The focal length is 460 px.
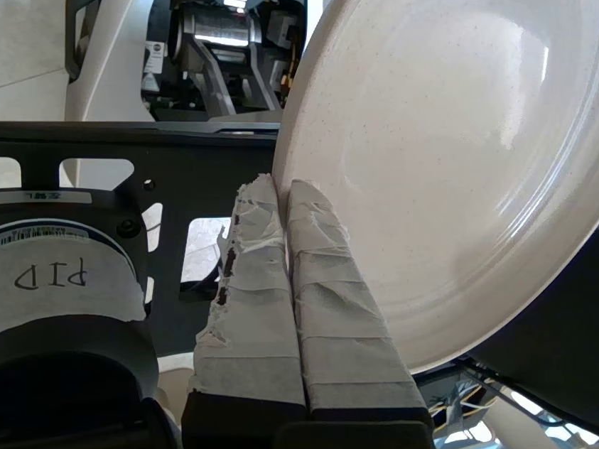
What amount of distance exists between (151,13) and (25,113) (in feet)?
1.414

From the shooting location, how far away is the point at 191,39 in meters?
0.873

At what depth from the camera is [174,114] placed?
41.24 inches

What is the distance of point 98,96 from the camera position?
0.826 meters

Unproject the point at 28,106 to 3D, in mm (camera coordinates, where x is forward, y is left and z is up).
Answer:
(1008, 630, 276)

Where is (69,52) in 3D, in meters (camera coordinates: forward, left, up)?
(0.824, 0.432, 0.325)

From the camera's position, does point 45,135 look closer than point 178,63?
Yes

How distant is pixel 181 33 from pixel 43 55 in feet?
1.161

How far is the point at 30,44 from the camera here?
94.5 cm

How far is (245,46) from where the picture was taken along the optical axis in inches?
37.04

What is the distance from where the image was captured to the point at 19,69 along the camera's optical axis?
3.153 ft

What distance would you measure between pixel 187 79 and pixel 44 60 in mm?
325

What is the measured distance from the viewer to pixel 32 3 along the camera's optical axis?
0.908m

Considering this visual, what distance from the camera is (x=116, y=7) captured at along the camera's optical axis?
2.504 feet

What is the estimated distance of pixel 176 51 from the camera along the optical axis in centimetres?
90.5

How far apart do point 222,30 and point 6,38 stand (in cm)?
47.1

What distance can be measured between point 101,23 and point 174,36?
6.15 inches

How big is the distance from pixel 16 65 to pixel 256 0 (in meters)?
0.553

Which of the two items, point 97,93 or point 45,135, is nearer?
point 45,135

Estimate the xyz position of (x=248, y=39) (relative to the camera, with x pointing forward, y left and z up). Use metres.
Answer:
(0.940, 0.106, 0.379)
